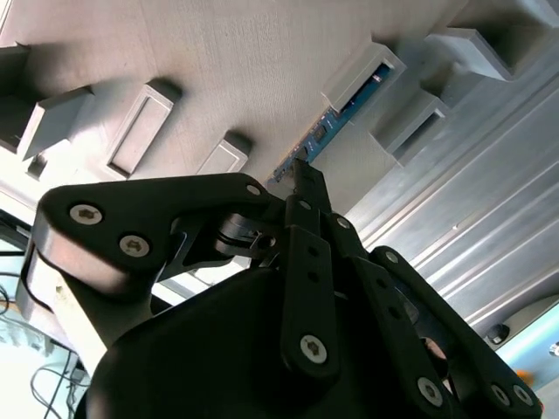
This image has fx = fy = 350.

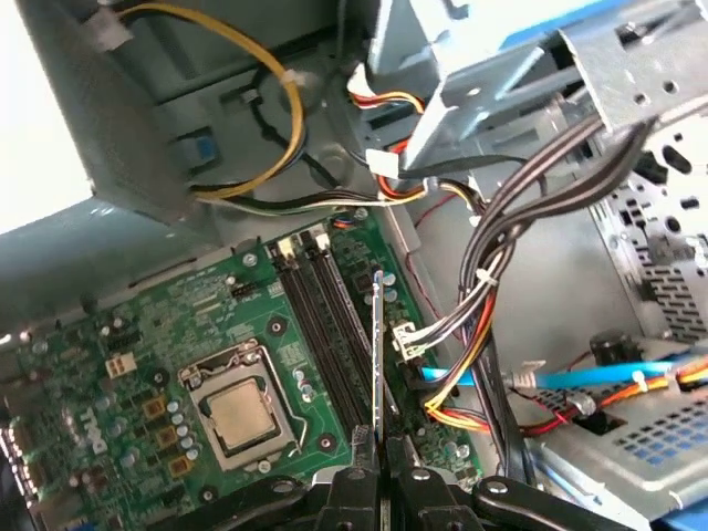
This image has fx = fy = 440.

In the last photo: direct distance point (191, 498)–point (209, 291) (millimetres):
122
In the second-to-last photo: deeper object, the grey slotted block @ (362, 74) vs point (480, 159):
point (480, 159)
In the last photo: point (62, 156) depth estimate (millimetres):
122
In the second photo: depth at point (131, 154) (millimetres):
171
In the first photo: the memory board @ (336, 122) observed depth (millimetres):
169
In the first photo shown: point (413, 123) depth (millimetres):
168
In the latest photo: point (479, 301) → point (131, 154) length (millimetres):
167
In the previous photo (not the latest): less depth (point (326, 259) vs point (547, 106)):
point (326, 259)
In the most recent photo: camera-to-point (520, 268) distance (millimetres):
293
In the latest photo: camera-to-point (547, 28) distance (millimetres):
124
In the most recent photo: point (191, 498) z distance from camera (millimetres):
256
